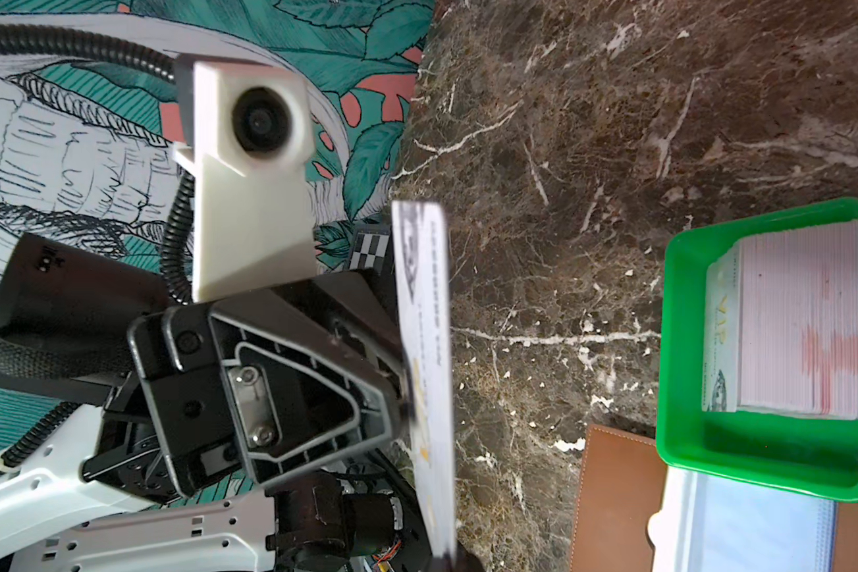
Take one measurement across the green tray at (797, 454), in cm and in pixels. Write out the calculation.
True size: about 13.1 cm
Edges: (763, 215), (767, 485)
Size in pixels = sqrt((767 - 763)^2 + (485 - 215)^2) = 270 px
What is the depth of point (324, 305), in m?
0.167
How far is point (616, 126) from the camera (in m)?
0.375
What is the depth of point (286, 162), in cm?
16.5
